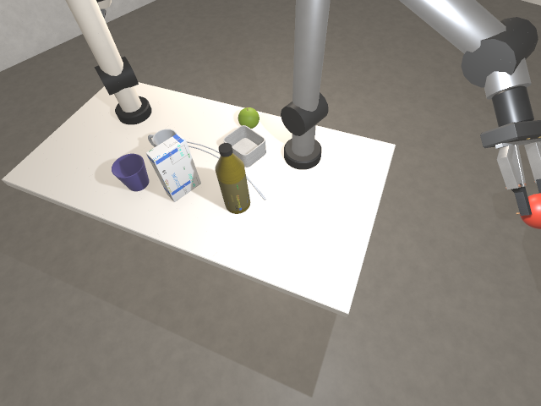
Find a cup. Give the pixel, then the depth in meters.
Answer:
[129,168], 0.927 meters

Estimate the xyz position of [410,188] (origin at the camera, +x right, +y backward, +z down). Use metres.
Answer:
(0.791, -1.842, -0.084)

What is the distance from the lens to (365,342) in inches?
54.81

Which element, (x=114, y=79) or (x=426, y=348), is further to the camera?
(x=426, y=348)

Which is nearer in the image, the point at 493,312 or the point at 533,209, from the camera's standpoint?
the point at 533,209

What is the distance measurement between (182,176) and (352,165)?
18.80 inches

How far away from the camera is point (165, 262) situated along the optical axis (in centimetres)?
165.0

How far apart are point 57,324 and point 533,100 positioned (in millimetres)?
3117

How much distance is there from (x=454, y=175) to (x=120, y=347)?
76.50 inches

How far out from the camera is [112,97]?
1171mm

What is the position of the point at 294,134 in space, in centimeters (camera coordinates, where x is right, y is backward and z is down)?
(6.2, -84.6, -17.7)

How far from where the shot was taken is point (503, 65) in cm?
53.4

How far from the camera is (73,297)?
156.9cm

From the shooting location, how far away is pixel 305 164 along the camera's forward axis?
914mm

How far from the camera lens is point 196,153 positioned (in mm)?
994

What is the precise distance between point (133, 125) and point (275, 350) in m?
1.052

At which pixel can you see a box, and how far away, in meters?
(174, 167), 0.813 meters

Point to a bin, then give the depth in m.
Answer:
[246,144], 1.003 m

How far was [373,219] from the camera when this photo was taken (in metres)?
0.833

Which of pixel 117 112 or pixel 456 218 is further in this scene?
pixel 456 218

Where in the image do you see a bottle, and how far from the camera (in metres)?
(232,180), 0.748 metres
